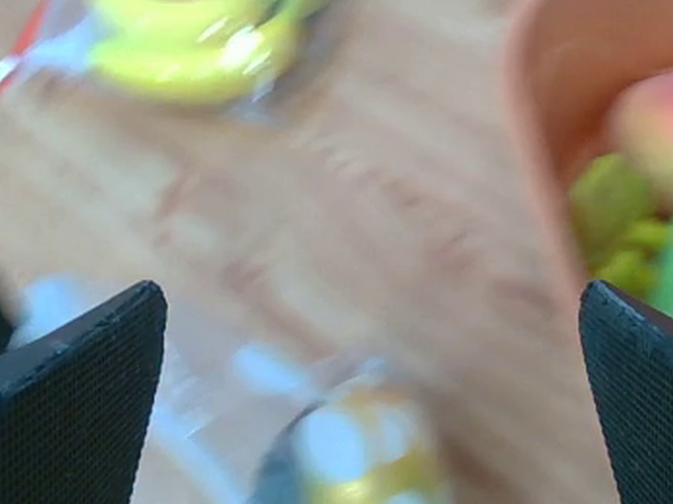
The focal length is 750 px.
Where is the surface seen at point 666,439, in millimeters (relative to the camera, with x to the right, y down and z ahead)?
(47, 27, 106)

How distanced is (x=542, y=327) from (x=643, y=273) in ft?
0.32

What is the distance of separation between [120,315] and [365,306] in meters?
0.34

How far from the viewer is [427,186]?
0.48m

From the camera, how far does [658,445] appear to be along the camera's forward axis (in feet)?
0.35

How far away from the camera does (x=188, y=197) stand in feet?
1.74

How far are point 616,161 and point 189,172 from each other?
12.28 inches

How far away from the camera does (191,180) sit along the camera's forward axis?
0.54 metres

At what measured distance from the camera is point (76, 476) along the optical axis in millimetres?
110

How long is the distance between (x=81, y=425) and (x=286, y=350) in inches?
14.09

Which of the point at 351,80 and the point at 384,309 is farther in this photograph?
the point at 351,80

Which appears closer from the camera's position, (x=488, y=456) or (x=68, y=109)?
(x=488, y=456)

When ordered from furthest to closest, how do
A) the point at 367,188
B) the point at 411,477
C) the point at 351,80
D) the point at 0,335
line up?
the point at 351,80 → the point at 367,188 → the point at 411,477 → the point at 0,335

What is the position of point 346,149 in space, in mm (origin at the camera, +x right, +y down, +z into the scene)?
(7, -70, 507)

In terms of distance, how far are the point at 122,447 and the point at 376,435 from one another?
8.67 inches

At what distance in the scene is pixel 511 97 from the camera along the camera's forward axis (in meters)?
0.29

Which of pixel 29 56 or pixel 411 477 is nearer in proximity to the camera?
pixel 411 477

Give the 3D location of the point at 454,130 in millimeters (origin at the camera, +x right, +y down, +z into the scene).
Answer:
(78, -81, 489)

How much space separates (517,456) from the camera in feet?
1.33

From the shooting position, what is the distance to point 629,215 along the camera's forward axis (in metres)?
0.33

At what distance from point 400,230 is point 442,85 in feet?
0.36

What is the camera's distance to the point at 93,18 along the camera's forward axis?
22.06 inches

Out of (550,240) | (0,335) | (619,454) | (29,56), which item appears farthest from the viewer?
(29,56)
